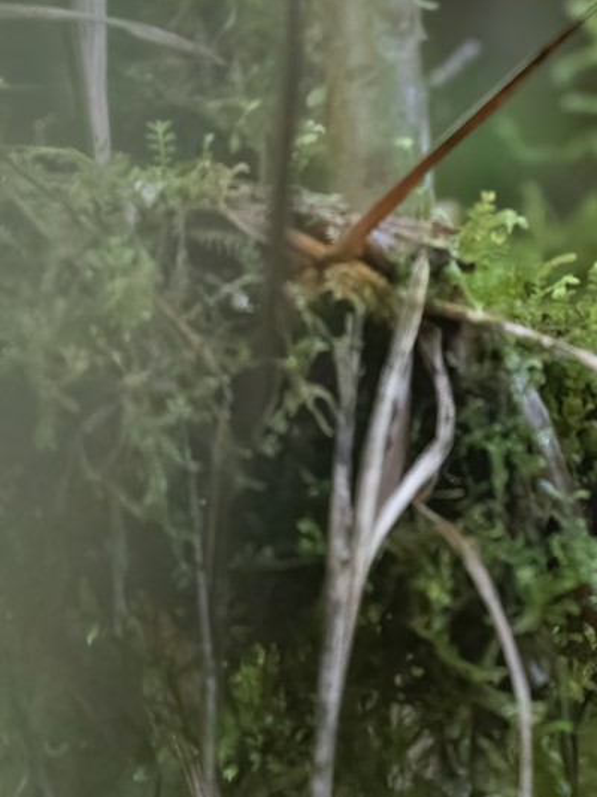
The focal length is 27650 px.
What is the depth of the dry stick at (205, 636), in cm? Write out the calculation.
Opposite edges: (195, 478), (207, 796)
True size ≈ 5.3 cm
Size in pixels = √((207 − 195)² + (796 − 478)²) = 318 px
Depth = focal length × true size / size in pixels = 27650 × 5.3 / 318 = 460.8 cm
